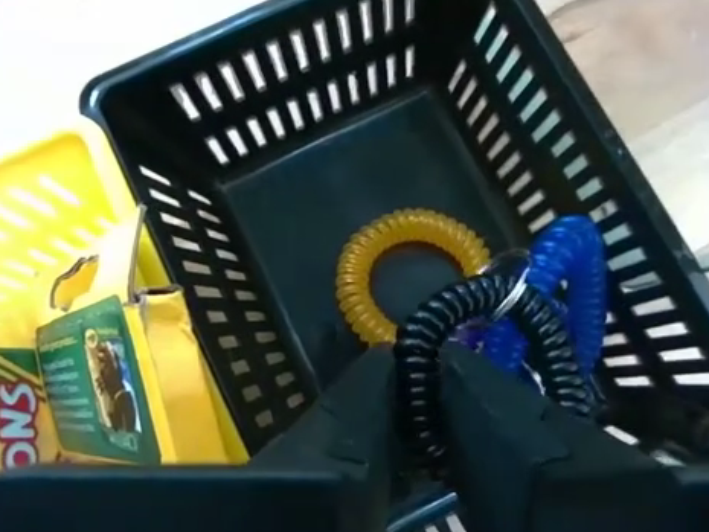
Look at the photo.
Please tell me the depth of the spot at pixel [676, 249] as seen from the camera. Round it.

0.11 m

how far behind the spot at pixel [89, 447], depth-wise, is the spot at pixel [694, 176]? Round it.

0.06 m

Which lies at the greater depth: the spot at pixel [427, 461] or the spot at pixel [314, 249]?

the spot at pixel [314, 249]

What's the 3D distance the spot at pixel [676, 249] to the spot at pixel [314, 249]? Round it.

0.10 m

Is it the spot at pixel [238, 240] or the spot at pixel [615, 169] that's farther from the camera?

the spot at pixel [238, 240]

